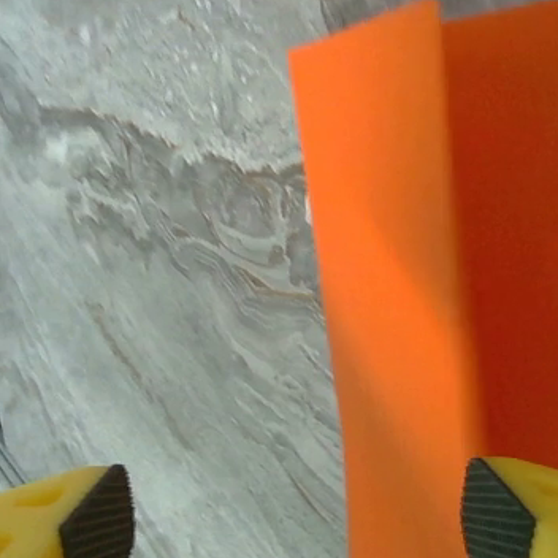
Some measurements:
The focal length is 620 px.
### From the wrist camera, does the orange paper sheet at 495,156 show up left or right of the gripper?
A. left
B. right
B. right

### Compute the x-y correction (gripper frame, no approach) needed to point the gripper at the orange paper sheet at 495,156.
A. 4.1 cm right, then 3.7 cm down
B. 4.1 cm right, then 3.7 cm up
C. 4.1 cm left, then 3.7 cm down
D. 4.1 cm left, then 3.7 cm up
B. 4.1 cm right, then 3.7 cm up

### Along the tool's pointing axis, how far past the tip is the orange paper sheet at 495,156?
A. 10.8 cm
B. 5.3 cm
B. 5.3 cm

